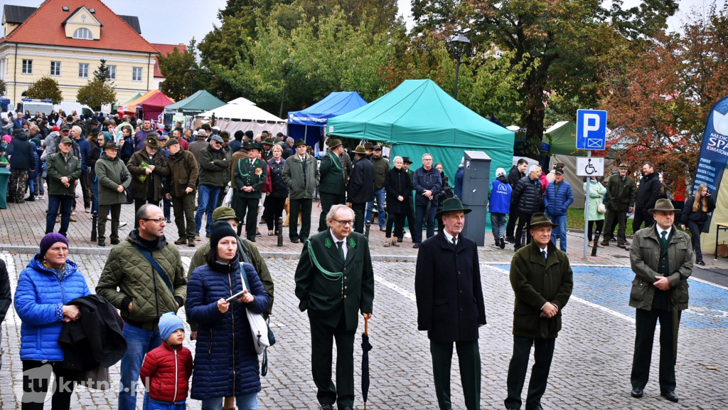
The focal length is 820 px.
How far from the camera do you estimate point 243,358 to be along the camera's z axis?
5.85 meters

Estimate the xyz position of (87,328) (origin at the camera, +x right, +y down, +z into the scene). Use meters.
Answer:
(-1.95, 0.87, 5.75)

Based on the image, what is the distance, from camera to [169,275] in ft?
21.0

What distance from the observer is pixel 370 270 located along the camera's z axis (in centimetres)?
729

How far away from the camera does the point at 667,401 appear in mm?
7969

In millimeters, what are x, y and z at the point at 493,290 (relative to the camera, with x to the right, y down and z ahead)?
(2077, 1367, 13125)

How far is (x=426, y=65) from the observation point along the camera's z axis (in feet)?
105

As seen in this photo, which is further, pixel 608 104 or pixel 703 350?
pixel 608 104

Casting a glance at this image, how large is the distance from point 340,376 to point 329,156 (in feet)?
30.0

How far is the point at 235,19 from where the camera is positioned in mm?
57594

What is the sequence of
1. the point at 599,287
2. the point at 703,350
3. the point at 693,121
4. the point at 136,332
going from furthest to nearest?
the point at 693,121 > the point at 599,287 > the point at 703,350 > the point at 136,332

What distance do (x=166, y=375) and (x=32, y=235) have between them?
10263mm

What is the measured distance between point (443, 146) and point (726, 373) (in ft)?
38.2

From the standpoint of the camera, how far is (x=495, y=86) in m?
28.9

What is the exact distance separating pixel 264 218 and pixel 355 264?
10.9m

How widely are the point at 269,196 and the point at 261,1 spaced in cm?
5119

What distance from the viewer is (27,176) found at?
65.1 feet

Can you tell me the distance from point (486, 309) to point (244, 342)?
6.32 metres

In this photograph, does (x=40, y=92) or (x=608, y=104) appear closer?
(x=608, y=104)

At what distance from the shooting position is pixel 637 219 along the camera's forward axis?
63.0ft

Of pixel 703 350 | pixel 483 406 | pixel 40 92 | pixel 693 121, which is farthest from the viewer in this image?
pixel 40 92

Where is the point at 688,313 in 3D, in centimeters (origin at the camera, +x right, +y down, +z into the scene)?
(493, 165, 1240)

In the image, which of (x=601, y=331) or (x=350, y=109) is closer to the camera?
(x=601, y=331)
